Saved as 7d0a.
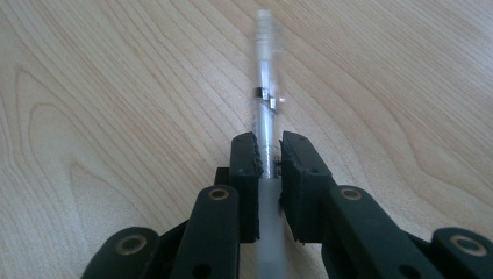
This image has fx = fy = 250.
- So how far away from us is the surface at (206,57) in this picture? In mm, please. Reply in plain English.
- Its depth is about 137 millimeters.
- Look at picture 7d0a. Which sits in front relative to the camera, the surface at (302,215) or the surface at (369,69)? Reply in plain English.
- the surface at (302,215)
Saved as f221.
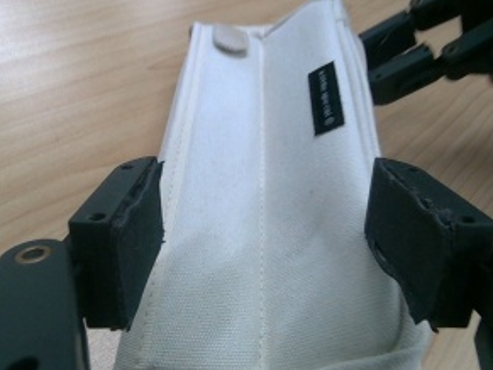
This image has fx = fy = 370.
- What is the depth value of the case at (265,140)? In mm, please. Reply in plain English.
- 198 millimeters, roughly.
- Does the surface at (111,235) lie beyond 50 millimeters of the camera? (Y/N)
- Y
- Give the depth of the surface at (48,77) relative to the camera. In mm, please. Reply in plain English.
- The depth is 226 millimeters.
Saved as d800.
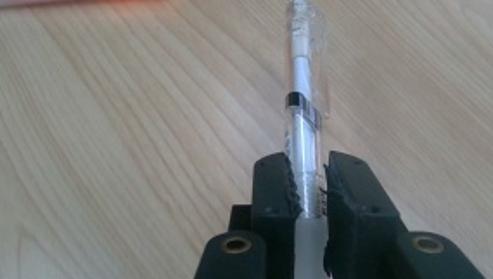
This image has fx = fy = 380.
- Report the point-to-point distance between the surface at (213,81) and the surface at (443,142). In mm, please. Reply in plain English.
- It comes to 110 millimeters.
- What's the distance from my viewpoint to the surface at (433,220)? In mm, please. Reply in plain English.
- 139 millimeters.
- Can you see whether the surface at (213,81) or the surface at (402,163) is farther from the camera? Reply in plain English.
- My answer is the surface at (213,81).
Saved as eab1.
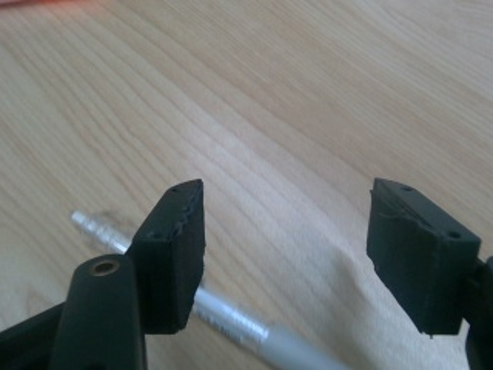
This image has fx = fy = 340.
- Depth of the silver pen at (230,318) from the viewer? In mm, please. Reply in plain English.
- Roughly 117 millimeters.
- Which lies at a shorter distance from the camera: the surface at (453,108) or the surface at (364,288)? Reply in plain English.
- The surface at (364,288) is in front.
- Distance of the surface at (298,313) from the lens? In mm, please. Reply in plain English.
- That's 123 millimeters.
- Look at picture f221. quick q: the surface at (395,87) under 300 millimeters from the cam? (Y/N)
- Y
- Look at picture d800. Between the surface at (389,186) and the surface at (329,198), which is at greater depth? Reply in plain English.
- The surface at (389,186), it's more distant.
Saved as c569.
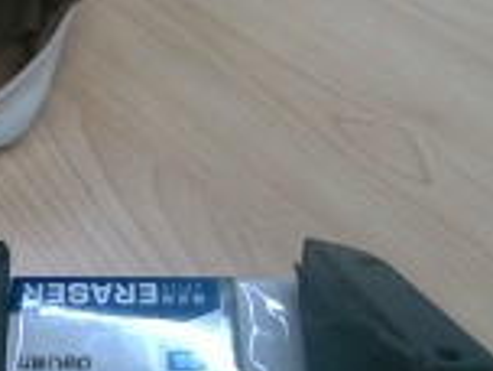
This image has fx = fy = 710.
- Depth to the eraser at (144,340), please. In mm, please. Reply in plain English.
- Roughly 86 millimeters.
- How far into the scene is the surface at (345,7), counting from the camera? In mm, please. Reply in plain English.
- Looks like 246 millimeters.
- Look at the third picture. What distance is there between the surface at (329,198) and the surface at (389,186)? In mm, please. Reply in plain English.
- Just about 74 millimeters.
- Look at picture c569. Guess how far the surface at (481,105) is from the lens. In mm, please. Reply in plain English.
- I'd estimate 227 millimeters.
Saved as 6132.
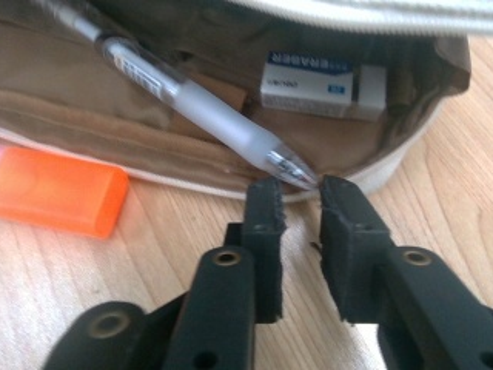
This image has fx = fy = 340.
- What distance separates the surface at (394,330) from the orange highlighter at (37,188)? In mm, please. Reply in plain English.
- That's roughly 112 millimeters.
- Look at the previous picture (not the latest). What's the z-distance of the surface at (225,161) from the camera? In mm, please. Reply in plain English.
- That's 203 millimeters.
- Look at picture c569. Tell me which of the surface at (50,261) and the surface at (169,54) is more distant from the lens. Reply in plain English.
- It's the surface at (169,54).
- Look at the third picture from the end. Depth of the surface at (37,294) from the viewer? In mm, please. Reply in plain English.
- About 137 millimeters from the camera.
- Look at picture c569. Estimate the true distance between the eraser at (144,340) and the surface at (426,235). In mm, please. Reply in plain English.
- Looks like 126 millimeters.
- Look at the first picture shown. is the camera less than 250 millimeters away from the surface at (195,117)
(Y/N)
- Y
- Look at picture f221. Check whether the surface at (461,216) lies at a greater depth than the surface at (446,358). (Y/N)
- N
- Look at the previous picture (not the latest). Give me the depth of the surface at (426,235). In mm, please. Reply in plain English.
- Estimated at 198 millimeters.
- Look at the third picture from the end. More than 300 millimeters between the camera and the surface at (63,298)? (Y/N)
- N
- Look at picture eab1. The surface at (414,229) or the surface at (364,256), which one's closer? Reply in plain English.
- The surface at (414,229) is closer.
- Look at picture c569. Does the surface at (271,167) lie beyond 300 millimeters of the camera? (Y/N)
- N
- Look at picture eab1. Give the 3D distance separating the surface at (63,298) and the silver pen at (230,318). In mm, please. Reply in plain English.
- Roughly 69 millimeters in a straight line.
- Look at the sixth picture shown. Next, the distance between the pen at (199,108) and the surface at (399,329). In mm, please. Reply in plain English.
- roughly 88 millimeters
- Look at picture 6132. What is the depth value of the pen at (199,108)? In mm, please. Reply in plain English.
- 115 millimeters, roughly.
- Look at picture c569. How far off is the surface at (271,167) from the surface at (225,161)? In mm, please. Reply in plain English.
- Close to 13 millimeters.
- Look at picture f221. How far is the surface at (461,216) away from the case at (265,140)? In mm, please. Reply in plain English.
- My estimate is 131 millimeters.
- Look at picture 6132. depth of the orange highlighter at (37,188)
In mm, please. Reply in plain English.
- 114 millimeters or so.
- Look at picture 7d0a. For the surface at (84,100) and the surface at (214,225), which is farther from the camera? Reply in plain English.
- The farther one is the surface at (84,100).
